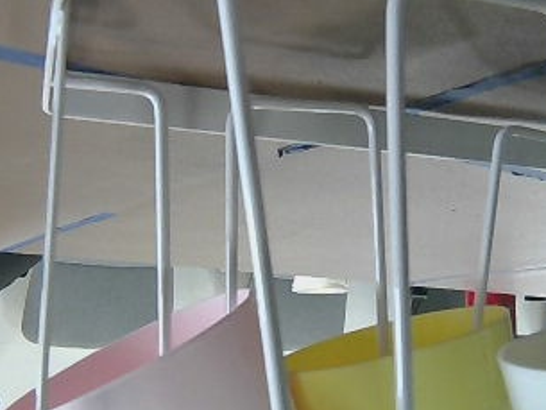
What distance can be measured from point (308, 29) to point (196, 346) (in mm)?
85

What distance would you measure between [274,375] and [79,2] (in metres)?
0.11

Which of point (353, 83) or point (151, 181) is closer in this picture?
point (353, 83)

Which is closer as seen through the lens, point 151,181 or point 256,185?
point 256,185

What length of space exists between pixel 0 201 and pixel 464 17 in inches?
11.89

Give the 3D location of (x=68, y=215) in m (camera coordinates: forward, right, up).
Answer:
(0.479, -0.114, -0.006)

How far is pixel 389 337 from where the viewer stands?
271mm

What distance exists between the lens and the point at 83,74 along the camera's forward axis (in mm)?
246

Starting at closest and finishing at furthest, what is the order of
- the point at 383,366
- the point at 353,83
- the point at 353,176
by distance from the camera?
the point at 383,366, the point at 353,83, the point at 353,176

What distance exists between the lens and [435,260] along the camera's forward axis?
649 mm

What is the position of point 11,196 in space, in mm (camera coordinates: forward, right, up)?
(429, -130, 4)

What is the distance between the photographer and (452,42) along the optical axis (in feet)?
0.72

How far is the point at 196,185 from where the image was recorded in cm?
40.0

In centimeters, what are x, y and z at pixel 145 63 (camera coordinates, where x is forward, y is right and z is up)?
(24.1, -3.6, 4.0)

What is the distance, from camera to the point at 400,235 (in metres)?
0.15

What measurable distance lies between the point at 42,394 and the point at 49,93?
0.283 feet

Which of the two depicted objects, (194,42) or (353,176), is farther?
(353,176)

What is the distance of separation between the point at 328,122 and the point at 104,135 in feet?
0.31

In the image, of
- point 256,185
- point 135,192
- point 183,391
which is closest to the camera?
point 256,185

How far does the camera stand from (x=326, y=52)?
23.1 cm

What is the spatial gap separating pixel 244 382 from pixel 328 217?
27.0 cm

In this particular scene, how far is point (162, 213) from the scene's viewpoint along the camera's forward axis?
8.99 inches

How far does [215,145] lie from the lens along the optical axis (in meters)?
0.33
